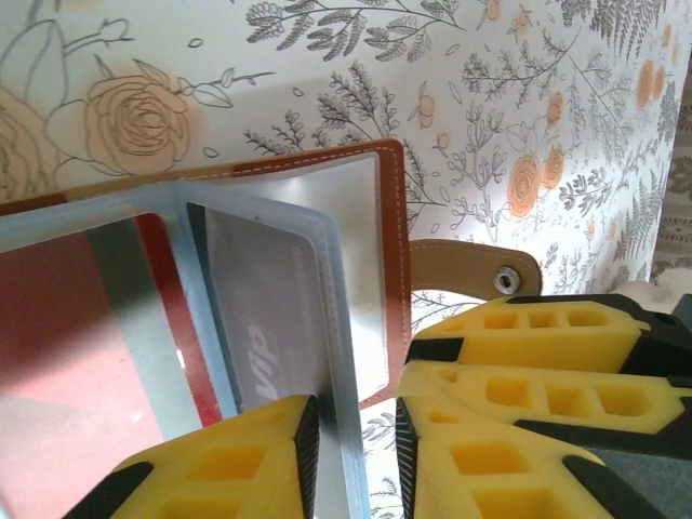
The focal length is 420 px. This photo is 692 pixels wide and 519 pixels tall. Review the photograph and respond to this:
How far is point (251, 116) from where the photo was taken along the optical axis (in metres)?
0.133

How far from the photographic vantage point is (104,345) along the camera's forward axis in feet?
0.319

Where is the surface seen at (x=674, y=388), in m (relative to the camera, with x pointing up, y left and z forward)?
(-0.028, -0.071, 0.091)

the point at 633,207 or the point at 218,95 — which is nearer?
the point at 218,95

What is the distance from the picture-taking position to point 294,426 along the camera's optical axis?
75 millimetres

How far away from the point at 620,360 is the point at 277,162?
0.385 ft

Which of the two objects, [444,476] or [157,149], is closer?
[444,476]

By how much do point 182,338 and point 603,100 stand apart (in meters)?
0.344

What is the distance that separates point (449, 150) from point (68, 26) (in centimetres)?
15.6

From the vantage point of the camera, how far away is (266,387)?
106mm

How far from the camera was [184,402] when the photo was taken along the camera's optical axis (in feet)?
0.375

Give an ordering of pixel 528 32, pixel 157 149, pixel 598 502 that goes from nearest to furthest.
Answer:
pixel 598 502, pixel 157 149, pixel 528 32

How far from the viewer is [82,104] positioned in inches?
4.05

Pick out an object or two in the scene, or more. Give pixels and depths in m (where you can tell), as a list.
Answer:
- brown cover (391, 216)
- red card (66, 335): 0.092 m
- tan strap (465, 265): 0.161 m

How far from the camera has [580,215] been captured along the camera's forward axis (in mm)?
332

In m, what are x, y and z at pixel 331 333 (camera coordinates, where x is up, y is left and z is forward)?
(-0.014, 0.003, 0.080)

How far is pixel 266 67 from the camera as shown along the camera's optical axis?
0.435ft
